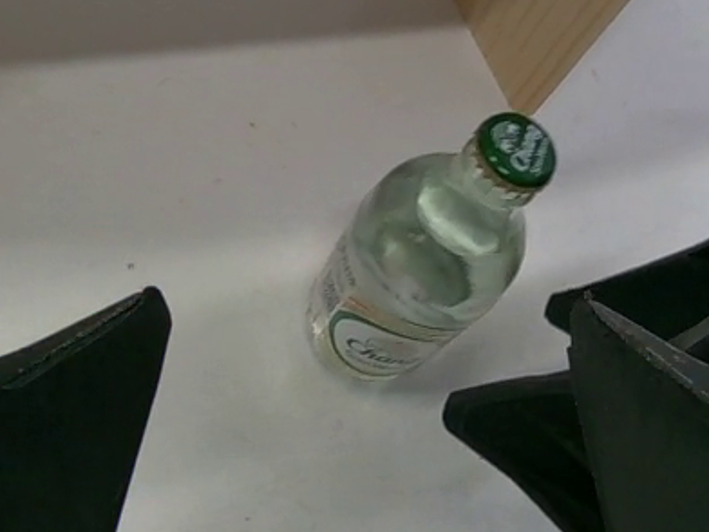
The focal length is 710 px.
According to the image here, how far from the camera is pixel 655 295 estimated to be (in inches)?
10.49

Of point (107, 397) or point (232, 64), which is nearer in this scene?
point (107, 397)

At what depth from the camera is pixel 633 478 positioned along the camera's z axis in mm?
110

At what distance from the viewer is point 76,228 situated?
0.336m

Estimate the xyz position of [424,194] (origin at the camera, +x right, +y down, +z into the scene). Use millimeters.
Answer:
(24, -24, 238)

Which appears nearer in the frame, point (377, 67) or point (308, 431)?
point (308, 431)

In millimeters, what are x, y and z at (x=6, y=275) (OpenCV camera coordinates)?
(-152, 4, 318)

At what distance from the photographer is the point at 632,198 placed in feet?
1.473

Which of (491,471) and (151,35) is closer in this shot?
(491,471)

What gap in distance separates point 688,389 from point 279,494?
0.247 m

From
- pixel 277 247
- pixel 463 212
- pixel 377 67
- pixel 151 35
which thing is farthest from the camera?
pixel 377 67

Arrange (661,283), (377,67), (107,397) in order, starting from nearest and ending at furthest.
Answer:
(107,397) < (661,283) < (377,67)

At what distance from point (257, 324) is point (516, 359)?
138 mm

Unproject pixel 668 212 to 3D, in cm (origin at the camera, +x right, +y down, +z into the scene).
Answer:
(20.7, -3.5, 45.4)

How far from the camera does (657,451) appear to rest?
10.0 centimetres

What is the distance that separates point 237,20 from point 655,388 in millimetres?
370

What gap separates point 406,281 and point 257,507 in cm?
12.8

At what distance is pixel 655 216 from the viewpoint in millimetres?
450

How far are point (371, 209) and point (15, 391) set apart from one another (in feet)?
0.574

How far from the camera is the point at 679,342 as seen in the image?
165mm

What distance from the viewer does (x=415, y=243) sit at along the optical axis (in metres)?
0.244

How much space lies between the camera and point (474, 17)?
462 millimetres

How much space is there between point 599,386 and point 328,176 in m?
0.276
